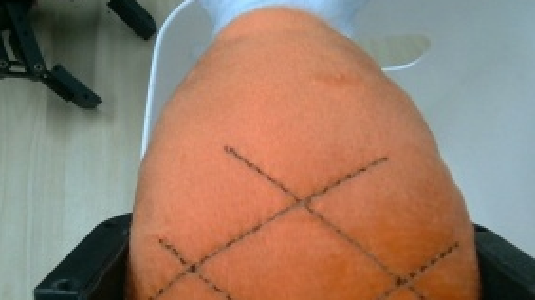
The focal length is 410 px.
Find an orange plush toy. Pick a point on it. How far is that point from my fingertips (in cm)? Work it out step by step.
Where the fingertips would meet: at (278, 230), depth ≈ 11.2 cm
Orange plush toy: at (304, 283), depth ≈ 6.5 cm
Ahead = object depth - fingertip depth = 6.5 - 11.2 = -4.7 cm
Right of the fingertips ≈ 0.0 cm
Down from the fingertips ≈ 0.6 cm
Total distance = √(ahead² + right² + down²) = √((-4.7)² + 0.0² + 0.6²) = 4.7 cm
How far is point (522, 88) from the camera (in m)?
0.21
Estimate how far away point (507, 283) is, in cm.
7.1
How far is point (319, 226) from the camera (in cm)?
6.6
